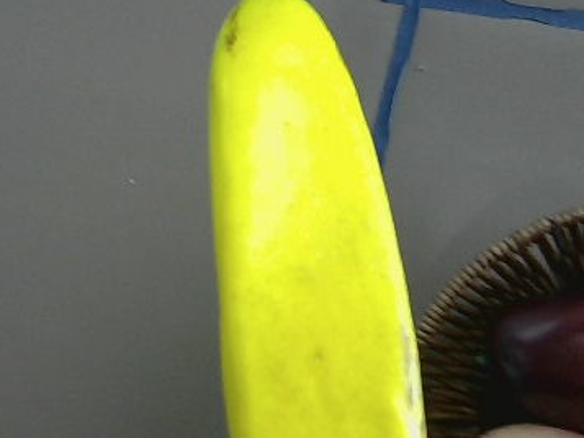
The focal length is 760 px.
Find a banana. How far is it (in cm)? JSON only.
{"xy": [323, 402], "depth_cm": 13.5}
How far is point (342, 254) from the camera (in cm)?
14.1
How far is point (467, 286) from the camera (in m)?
0.341
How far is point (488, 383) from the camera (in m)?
0.347
